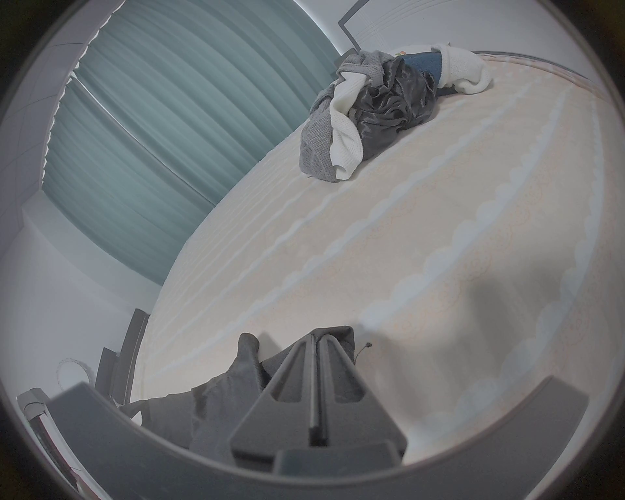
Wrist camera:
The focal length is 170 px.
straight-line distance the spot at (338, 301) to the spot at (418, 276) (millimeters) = 62
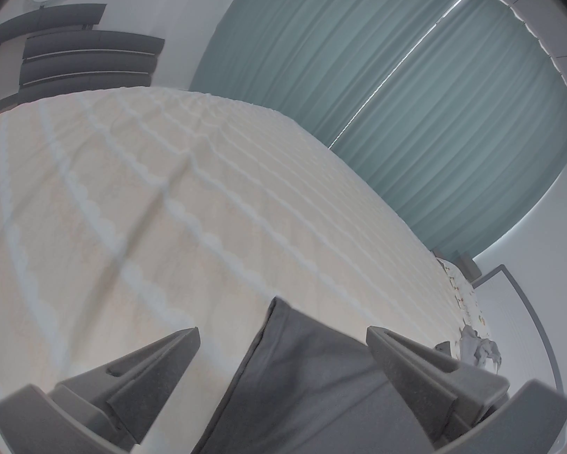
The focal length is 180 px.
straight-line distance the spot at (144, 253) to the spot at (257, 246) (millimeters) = 116
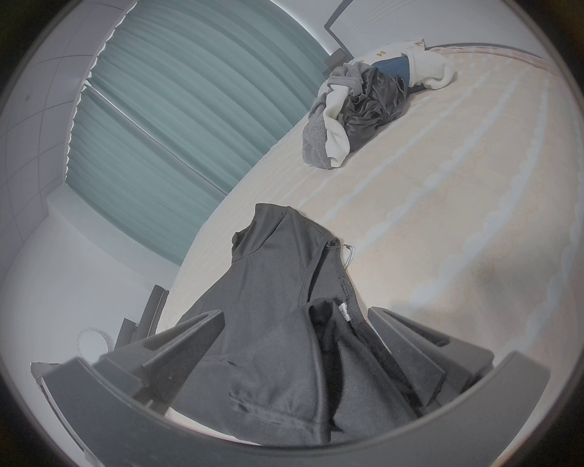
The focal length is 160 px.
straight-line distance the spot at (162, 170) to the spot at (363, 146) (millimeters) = 2029
